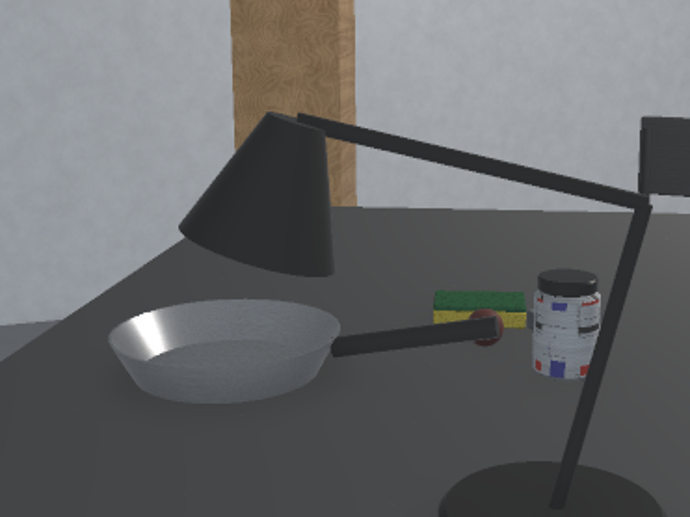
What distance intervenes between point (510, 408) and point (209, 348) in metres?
0.36

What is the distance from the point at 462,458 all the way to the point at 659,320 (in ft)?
1.58

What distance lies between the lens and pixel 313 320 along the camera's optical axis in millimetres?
1199

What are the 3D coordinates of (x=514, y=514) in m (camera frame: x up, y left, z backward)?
(-0.185, -0.123, -0.774)

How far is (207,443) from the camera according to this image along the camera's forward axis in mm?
957

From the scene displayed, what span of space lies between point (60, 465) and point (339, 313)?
496 millimetres

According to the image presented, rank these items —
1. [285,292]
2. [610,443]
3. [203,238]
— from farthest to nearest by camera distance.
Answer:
[285,292] → [610,443] → [203,238]

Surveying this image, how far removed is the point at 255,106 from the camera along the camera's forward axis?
106.37 inches

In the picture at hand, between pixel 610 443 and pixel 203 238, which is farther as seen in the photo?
pixel 610 443

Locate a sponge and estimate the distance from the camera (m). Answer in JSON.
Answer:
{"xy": [469, 302], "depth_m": 1.286}

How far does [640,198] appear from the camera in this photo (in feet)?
2.39

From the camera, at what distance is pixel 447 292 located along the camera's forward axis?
4.360 feet

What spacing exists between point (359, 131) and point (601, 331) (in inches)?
8.85

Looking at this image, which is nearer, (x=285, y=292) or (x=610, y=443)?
(x=610, y=443)

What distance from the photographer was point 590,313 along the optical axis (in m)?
1.07

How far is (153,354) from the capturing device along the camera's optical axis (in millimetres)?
1182

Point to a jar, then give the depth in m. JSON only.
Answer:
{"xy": [566, 324], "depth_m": 1.069}

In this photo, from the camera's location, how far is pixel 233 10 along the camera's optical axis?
2.65 metres

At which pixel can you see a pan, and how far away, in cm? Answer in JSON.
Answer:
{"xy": [252, 343], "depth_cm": 122.1}

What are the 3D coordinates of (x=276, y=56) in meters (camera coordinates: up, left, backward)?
(0.504, 0.172, -2.663)
